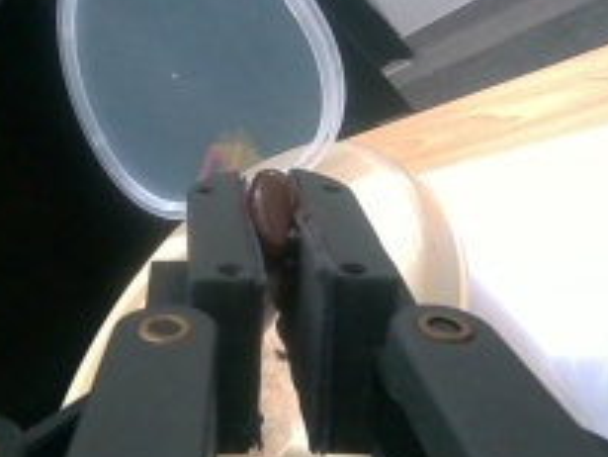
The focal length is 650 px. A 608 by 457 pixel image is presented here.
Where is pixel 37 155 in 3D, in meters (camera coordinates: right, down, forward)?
(-0.557, -0.151, 1.277)

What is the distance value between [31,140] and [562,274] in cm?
117.0

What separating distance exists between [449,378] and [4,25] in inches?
55.67

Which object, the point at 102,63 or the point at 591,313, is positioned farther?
the point at 591,313

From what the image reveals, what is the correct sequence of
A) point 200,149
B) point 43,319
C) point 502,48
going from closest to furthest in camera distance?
1. point 200,149
2. point 43,319
3. point 502,48

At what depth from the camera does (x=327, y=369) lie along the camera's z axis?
0.082 meters

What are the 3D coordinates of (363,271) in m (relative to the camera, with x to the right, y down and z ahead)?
(0.007, 0.005, 0.082)

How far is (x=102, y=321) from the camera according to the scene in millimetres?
1344

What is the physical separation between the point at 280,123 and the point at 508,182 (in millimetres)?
225

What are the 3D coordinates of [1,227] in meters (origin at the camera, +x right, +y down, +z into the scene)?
(-0.601, -0.002, 1.212)

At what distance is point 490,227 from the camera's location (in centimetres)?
40.9

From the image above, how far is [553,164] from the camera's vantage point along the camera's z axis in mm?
405

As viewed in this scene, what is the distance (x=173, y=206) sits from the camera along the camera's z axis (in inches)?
12.21

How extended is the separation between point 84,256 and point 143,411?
53.33 inches

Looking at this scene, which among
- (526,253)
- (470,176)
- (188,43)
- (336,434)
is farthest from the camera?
(470,176)

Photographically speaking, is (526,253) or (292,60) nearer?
(292,60)

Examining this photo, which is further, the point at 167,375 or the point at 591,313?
the point at 591,313

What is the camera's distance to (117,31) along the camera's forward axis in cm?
27.4

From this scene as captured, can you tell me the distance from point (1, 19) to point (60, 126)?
0.253m

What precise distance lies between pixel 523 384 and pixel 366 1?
2.050m

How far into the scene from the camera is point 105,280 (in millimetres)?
1361

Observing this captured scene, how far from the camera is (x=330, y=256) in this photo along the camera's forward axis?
0.083 metres

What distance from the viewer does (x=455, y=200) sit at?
446 millimetres
